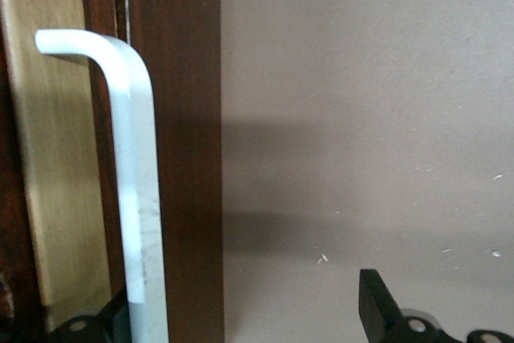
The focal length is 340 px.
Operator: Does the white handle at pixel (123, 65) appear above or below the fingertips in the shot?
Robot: above
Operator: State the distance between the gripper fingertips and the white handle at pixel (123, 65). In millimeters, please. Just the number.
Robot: 116
